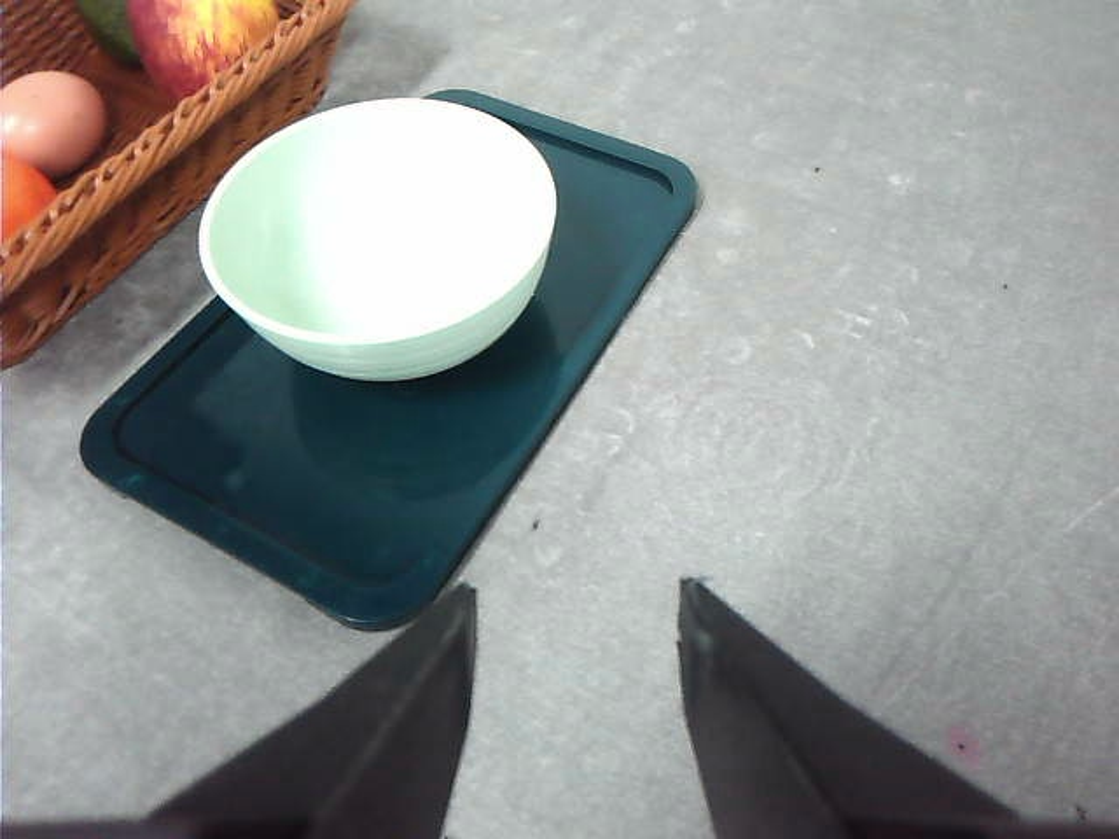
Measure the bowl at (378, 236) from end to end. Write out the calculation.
True size ~ 12.8 cm
Opposite edges: (200, 239), (549, 239)
Size in the image = 549 - 200 = 349 px
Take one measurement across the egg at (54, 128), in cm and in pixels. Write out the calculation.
True size ~ 5.0 cm
Opposite edges: (54, 72), (54, 177)
Size in the image = 177 - 72 = 105 px
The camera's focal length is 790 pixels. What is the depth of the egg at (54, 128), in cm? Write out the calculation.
Depth = focal length * true size / size in the image = 790 * 5.0 / 105 = 37.6 cm
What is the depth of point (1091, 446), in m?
0.311
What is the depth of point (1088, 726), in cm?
25.5
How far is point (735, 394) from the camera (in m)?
0.328
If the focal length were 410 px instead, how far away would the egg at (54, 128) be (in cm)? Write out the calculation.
Depth = focal length * true size / size in the image = 410 * 5.0 / 105 = 19.5 cm
